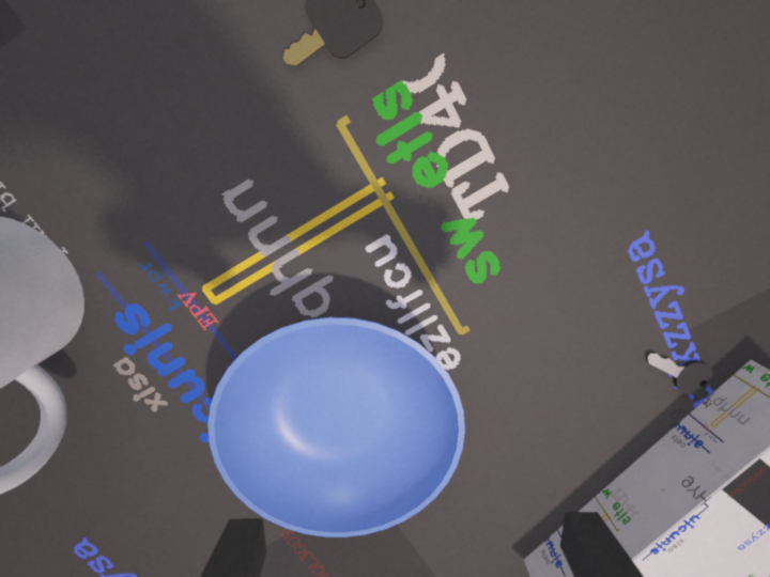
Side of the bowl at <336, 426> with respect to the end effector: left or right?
Left

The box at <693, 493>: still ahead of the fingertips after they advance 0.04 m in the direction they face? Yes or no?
Yes

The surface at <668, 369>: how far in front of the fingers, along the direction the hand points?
0.12 m

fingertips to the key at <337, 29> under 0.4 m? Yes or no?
Yes

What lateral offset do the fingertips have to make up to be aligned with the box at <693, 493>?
Right 0.15 m

